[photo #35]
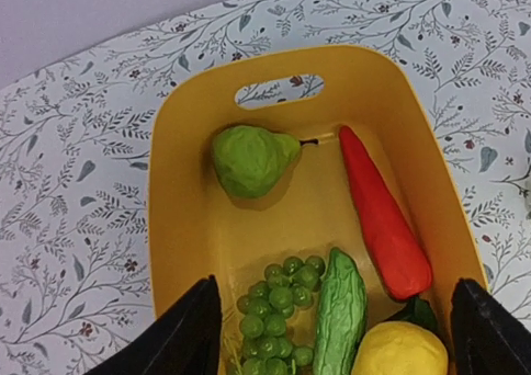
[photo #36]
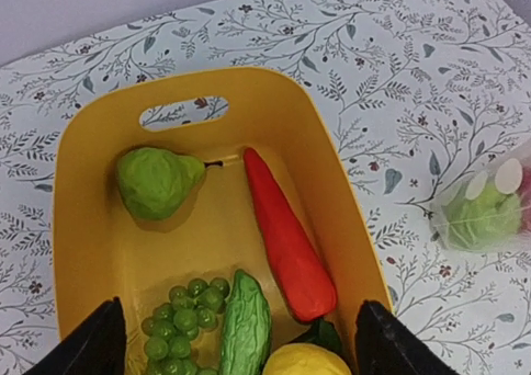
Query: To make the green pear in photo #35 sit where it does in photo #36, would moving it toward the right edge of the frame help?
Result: no
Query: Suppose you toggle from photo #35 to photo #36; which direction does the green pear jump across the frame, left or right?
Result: left
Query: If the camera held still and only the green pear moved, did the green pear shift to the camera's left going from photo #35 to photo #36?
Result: yes
